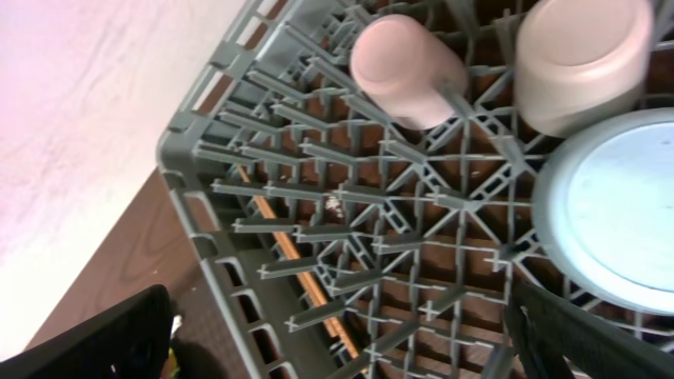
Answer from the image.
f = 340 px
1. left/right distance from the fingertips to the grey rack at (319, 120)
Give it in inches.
Left by 0.7 inches
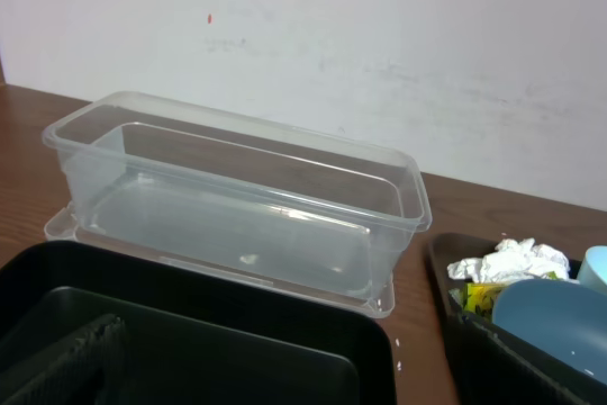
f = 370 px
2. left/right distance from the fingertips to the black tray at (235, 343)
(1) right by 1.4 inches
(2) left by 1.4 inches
(2) left by 1.4 inches
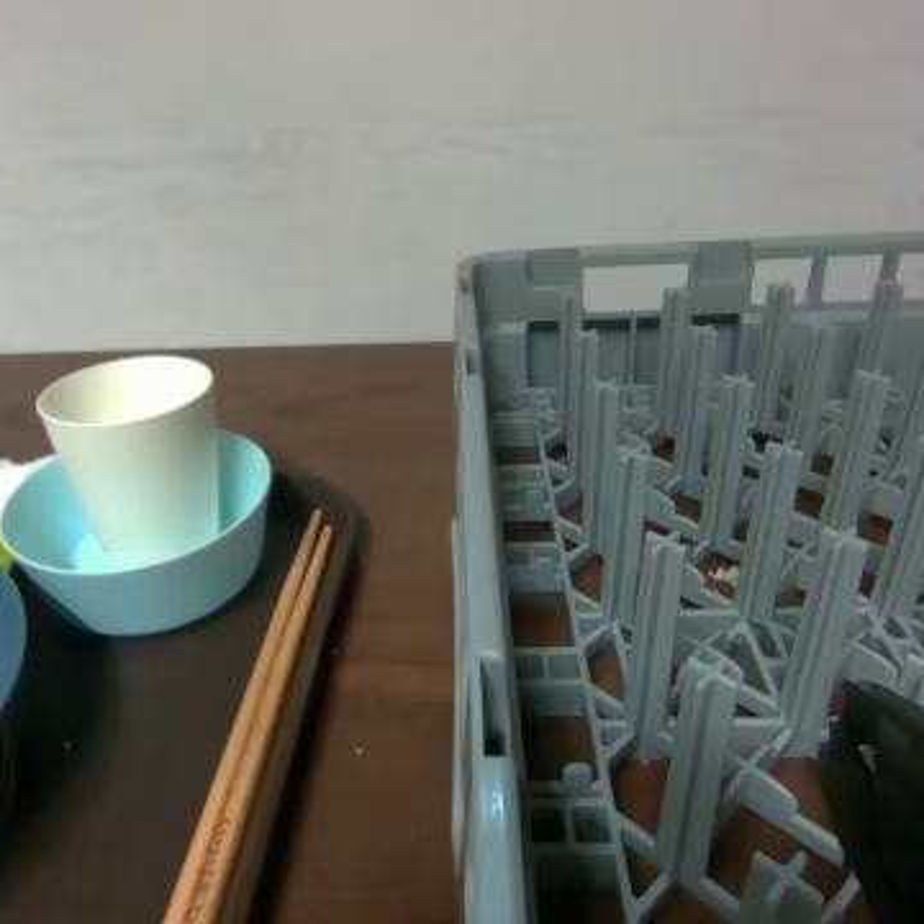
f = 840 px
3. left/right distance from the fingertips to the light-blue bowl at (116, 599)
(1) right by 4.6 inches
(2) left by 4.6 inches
(2) left by 4.6 inches
